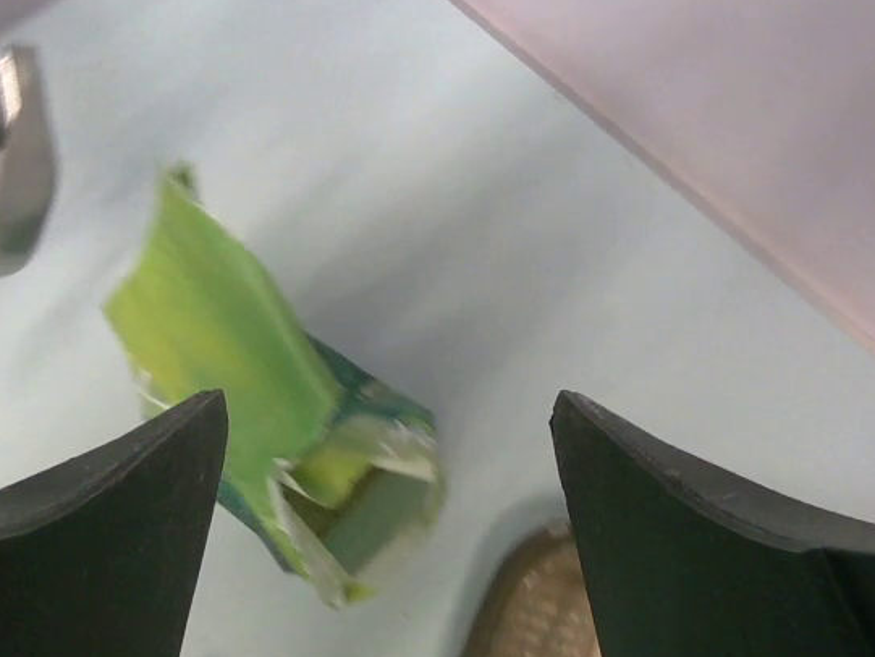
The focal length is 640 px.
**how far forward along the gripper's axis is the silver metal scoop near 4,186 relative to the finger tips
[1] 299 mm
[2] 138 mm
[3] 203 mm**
3

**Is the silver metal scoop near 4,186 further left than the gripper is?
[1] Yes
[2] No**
1

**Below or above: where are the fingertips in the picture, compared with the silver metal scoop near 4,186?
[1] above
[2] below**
2

